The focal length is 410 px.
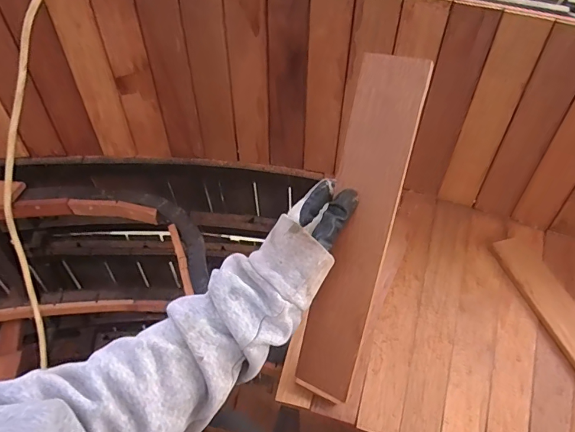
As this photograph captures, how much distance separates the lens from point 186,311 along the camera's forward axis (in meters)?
0.368

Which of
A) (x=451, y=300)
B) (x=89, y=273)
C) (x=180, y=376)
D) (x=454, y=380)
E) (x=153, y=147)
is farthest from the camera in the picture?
(x=89, y=273)

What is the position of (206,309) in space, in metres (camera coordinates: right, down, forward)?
(-0.070, 0.083, 0.372)

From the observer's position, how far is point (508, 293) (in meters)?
0.613

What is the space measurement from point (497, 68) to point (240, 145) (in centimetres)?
46.0

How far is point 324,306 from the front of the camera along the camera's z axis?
410mm

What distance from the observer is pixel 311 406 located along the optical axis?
52.2 centimetres

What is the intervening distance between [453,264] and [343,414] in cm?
29.5

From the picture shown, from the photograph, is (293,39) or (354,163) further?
(293,39)

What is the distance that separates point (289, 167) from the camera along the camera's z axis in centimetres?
80.8

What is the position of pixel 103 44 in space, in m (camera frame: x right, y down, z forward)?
(-0.292, -0.274, 0.692)

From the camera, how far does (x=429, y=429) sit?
1.638ft

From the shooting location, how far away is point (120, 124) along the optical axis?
0.794 meters

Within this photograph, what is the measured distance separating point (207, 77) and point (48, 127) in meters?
0.322

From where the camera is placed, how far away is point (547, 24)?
1.723ft

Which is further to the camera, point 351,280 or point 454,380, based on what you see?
point 454,380

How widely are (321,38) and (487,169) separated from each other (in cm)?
35.3

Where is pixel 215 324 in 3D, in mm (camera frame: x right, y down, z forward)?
(-61, 94, 366)

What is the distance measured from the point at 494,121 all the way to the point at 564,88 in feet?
0.340

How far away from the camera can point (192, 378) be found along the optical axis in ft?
1.192

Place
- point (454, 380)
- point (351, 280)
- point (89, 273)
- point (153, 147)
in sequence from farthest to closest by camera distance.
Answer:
point (89, 273) > point (153, 147) > point (454, 380) > point (351, 280)

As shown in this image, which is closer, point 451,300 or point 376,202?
point 376,202

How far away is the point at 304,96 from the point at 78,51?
36.9 centimetres
